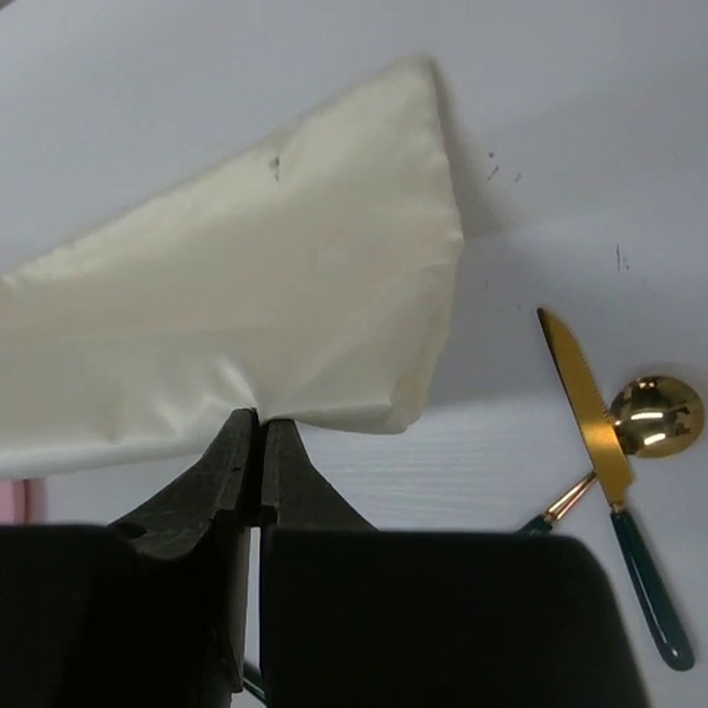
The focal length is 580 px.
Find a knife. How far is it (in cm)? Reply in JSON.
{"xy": [612, 465], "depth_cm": 30.8}
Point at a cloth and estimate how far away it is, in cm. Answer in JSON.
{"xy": [280, 286], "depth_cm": 37.3}
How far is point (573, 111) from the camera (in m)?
0.320
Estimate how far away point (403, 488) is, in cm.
36.8
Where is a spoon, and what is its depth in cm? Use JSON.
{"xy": [658, 413], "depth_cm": 29.4}
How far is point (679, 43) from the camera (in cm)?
29.5
